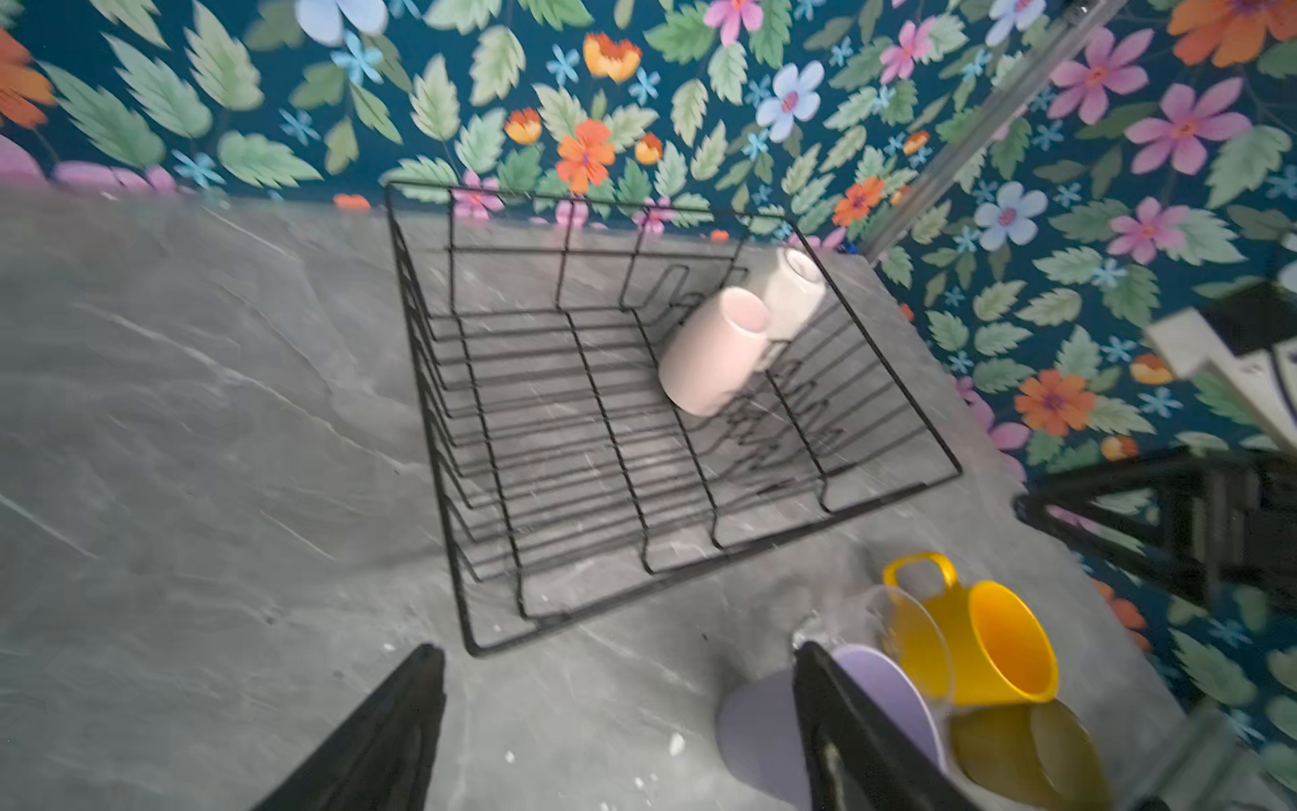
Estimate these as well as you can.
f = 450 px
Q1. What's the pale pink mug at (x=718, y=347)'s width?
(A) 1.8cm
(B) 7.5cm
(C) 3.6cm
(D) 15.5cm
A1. (B) 7.5cm

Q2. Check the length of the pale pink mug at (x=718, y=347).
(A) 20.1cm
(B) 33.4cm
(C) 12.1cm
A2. (C) 12.1cm

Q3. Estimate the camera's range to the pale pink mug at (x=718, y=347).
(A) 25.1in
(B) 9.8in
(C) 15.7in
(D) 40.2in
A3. (C) 15.7in

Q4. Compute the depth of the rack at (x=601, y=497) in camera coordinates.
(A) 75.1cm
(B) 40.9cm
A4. (B) 40.9cm

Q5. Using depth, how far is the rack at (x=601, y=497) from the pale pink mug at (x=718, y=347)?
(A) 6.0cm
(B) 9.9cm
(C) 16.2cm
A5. (C) 16.2cm

